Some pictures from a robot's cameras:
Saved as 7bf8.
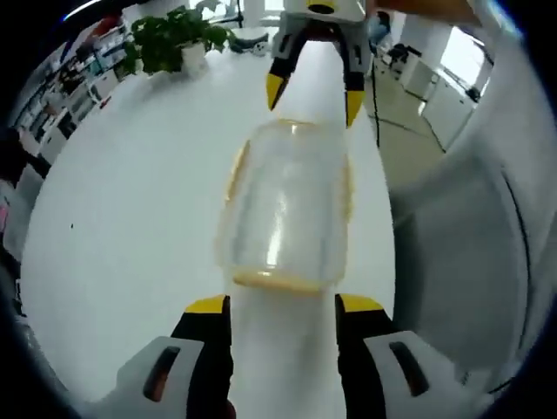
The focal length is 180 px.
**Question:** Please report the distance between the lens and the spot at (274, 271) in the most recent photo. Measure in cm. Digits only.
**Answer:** 20.0

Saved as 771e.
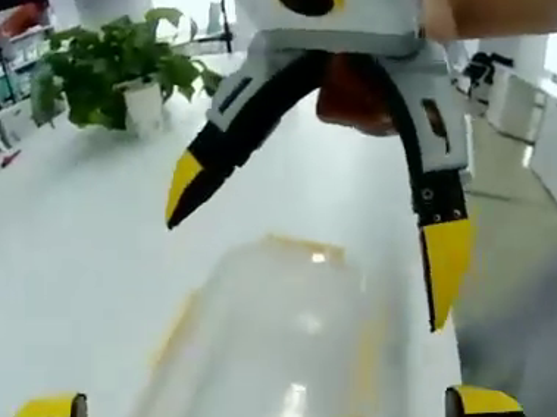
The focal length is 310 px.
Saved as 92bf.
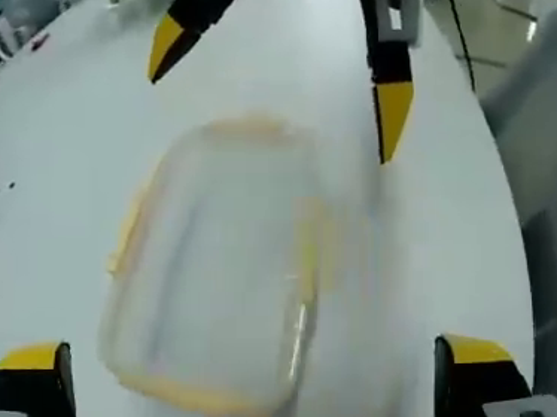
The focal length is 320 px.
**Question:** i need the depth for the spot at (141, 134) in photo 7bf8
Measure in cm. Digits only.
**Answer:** 30.4

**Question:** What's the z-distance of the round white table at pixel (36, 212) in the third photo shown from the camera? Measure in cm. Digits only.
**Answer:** 29.4

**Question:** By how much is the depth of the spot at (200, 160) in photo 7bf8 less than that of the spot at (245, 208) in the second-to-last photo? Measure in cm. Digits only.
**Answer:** 11.5

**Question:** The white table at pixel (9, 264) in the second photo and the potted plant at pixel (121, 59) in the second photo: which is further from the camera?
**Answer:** potted plant

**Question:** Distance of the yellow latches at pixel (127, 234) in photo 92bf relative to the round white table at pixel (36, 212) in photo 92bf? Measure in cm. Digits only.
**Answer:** 15.0

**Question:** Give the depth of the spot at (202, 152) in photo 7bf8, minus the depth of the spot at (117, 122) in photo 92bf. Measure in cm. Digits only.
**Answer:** -8.3

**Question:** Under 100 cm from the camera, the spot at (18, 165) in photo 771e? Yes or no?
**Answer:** Yes.

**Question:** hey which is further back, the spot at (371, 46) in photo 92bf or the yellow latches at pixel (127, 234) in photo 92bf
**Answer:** yellow latches at pixel (127, 234) in photo 92bf

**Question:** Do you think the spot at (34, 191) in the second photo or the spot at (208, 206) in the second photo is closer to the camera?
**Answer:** spot at (208, 206) in the second photo

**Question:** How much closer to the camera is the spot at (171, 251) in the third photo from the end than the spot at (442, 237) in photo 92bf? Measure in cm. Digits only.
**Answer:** 3.4

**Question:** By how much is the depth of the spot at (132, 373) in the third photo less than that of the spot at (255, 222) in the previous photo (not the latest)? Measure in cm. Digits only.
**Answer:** 16.4

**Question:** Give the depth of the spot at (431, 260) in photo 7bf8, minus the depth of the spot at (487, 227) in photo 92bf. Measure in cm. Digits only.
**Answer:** -4.8

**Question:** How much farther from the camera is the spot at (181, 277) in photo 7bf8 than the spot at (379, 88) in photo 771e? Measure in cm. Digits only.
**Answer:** 4.7

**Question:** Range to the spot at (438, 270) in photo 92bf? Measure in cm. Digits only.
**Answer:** 22.2

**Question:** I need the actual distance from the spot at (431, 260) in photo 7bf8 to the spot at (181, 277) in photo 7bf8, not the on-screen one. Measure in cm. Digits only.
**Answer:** 32.8

